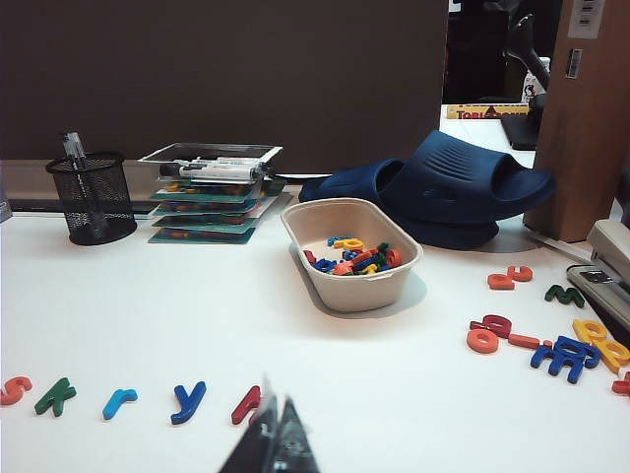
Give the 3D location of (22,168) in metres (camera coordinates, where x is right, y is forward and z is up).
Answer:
(-0.505, 0.760, 0.112)

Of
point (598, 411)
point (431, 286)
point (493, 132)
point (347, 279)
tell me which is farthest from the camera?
point (493, 132)

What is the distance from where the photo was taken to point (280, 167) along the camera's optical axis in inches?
28.80

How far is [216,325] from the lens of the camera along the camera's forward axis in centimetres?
40.5

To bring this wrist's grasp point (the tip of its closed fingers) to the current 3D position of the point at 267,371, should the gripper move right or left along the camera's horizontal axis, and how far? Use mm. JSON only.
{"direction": "left", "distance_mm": 33}

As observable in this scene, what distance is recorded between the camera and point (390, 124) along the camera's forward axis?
681 millimetres

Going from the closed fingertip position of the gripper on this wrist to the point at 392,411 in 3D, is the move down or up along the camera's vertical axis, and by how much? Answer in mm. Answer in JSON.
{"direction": "down", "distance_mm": 84}

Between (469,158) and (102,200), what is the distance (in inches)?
17.51

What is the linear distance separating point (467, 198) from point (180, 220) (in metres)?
0.357

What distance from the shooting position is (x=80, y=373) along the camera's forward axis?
13.97 inches

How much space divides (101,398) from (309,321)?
0.568ft

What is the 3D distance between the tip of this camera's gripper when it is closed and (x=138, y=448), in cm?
24.3

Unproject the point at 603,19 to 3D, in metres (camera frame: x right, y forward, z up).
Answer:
(0.264, 0.417, 0.201)

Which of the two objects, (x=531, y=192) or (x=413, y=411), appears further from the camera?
(x=531, y=192)

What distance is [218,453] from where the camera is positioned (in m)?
0.284

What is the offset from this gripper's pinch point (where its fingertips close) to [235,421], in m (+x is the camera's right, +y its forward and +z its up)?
(-0.048, 0.207, -0.088)

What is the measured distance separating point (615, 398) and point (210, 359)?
0.299m

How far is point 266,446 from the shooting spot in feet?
0.264

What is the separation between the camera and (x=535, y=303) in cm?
41.6

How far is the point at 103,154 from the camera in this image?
612 millimetres

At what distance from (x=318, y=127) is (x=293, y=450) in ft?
2.126

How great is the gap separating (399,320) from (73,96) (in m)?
0.634

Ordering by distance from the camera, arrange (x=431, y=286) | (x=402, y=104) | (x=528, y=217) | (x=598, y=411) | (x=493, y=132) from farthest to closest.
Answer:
1. (x=493, y=132)
2. (x=402, y=104)
3. (x=528, y=217)
4. (x=431, y=286)
5. (x=598, y=411)

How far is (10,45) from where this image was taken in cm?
69.2

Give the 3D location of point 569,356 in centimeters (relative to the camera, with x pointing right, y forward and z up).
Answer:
(19.0, 34.4, -9.2)

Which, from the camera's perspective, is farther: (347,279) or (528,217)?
(528,217)

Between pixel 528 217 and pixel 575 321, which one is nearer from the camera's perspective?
pixel 575 321
